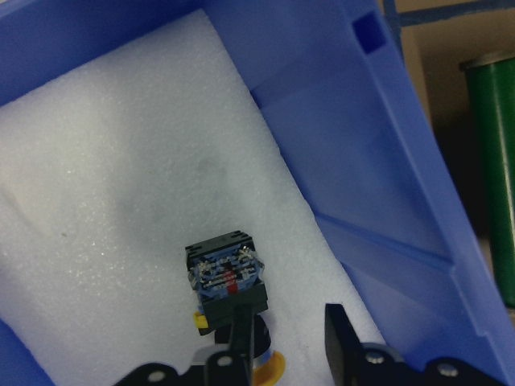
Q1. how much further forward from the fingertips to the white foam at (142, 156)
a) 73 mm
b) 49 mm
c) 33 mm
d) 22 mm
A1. b

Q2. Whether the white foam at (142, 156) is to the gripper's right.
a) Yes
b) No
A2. b

